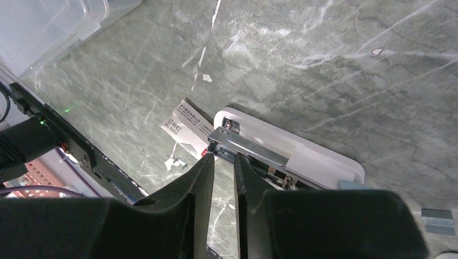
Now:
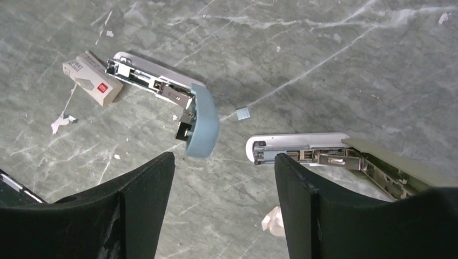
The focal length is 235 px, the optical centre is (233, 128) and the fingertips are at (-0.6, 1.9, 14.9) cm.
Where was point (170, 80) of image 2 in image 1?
[300, 175]
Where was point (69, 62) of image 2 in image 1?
[166, 122]
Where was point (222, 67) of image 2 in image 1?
[406, 145]
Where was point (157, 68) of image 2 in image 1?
[279, 141]
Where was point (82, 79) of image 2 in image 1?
[183, 144]
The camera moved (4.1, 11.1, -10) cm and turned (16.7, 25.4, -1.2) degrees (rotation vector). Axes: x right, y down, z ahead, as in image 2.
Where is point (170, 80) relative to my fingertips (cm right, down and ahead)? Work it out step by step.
In image 1: (300, 175)
Lens distortion: small
With the camera's turn undone = (300, 175) rotated by (-16.7, -25.4, 1.2) degrees = (193, 252)
Parallax in y = 252 - 80 = 172 px
Pixels from centre = 252 - 128 = 124 px
Depth = (focal length × move down - pixels from centre × move ahead) / parallax = (235 × 11.1 - 124 × (-10)) / 172 = (2608.5 - (-1240)) / 172 = 3848.5 / 172 = 22.4 cm
Right of the camera = (x - centre x) × depth / focal length = (170 - 233) × 22.4 / 235 = -6.0 cm
Down from the camera = (y - centre y) × depth / focal length = (80 - 128) × 22.4 / 235 = -4.6 cm
Offset = (right, down, depth) - fingertips = (-6.0, -4.6, 22.4) - (-0.6, 1.9, 14.9) = (-5.4, -6.5, 7.5) cm
Between the fingers? no
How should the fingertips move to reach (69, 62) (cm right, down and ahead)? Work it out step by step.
In image 1: (166, 122)
Lens distortion: small
With the camera's turn undone = (166, 122) rotated by (-16.7, -25.4, 1.2) degrees = (19, 199)
Parallax in y = 199 - 62 = 137 px
Pixels from centre = 199 - 128 = 71 px
Depth = (focal length × move down - pixels from centre × move ahead) / parallax = (235 × 11.1 - 71 × (-10)) / 137 = (2608.5 - (-710)) / 137 = 3318.5 / 137 = 24.2 cm
Right of the camera ≈ -17.1 cm
Down from the camera ≈ -6.9 cm
Offset = (right, down, depth) - fingertips = (-17.1, -6.9, 24.2) - (-0.6, 1.9, 14.9) = (-16.5, -8.8, 9.3) cm
Between the fingers? no
